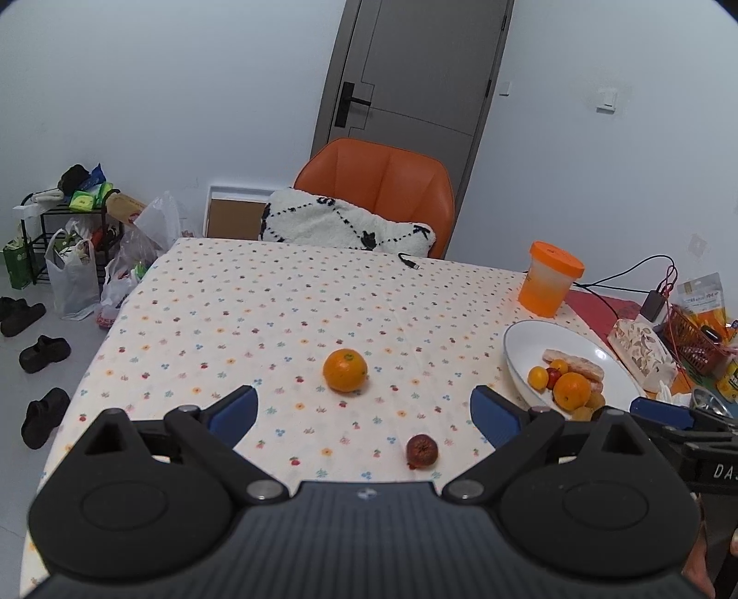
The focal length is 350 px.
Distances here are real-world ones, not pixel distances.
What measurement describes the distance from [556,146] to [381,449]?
1.413 meters

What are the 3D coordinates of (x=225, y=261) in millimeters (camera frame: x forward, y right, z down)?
(453, -198, -66)

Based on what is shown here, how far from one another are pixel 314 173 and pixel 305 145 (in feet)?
2.430

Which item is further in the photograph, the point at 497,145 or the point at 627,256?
the point at 497,145

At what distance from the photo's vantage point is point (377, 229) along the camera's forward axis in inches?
36.33

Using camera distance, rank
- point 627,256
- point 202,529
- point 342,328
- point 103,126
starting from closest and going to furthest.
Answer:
1. point 202,529
2. point 342,328
3. point 627,256
4. point 103,126

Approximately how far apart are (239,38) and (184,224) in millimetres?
935

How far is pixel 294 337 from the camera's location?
35.1cm

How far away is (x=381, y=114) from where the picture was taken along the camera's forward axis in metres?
1.515

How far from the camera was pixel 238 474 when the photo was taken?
0.210ft

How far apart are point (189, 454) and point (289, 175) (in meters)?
1.716

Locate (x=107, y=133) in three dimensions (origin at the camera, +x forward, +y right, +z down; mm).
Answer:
(1190, -1310, -885)

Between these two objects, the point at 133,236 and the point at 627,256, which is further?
the point at 133,236

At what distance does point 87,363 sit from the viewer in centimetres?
104.7

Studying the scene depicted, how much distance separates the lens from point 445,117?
1.579m

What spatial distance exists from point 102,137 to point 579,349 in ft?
6.685

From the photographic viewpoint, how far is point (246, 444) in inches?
9.00

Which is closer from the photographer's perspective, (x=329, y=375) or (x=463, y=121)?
(x=329, y=375)

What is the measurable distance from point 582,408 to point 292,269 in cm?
41.1

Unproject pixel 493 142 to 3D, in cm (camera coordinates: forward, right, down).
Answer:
(156.3, 66.3, -86.9)

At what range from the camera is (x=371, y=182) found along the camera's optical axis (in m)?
0.988

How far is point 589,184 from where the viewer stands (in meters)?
1.005

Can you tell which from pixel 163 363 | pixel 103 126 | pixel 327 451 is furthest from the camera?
pixel 103 126
